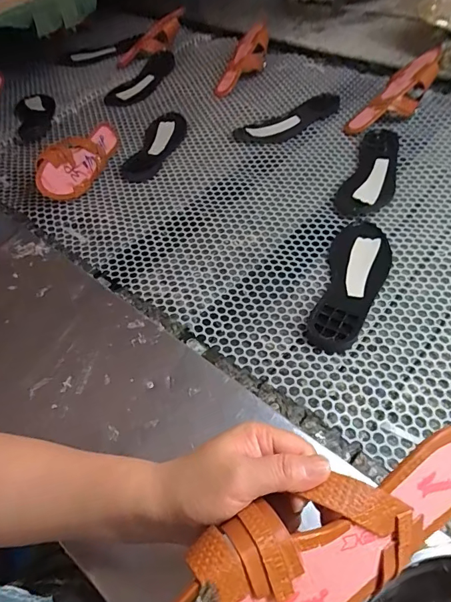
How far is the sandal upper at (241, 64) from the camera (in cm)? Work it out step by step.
Opposite edges: (262, 22), (224, 96)
Real size ≈ 20.0 cm
Apparent size = √((262 - 224)² + (96 - 22)²) = 83 px
Focal length ≈ 410 px
Distance = focal length × real size / apparent size = 410 × 20.0 / 83 = 98.8 cm
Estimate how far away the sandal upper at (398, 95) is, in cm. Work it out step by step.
Opposite edges: (440, 45), (356, 134)
Real size ≈ 25.0 cm
Apparent size = √((440 - 356)² + (134 - 45)²) = 122 px
Distance = focal length × real size / apparent size = 410 × 25.0 / 122 = 84.0 cm
